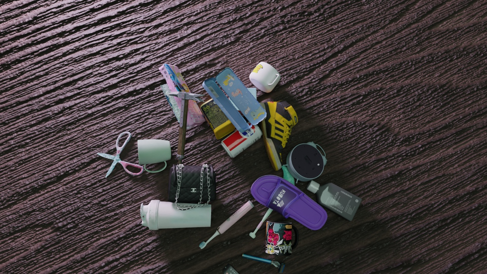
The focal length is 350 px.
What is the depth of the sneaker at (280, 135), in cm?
117.3
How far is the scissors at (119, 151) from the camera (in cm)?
118.6
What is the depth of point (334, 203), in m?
1.141
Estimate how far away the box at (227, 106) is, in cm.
111.6
